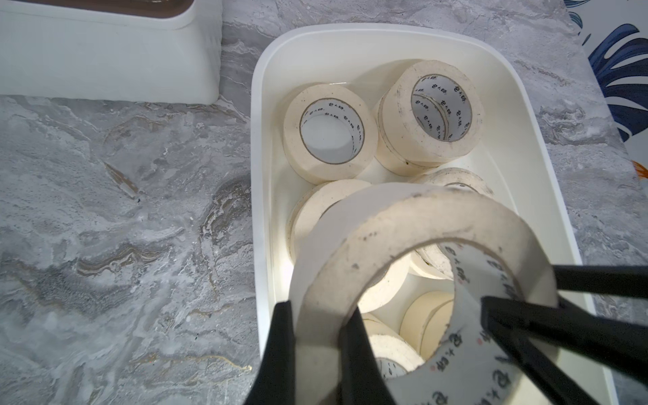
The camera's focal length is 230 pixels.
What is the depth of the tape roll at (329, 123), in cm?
28.7
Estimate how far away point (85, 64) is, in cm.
20.1
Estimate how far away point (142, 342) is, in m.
0.228
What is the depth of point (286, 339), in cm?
7.7
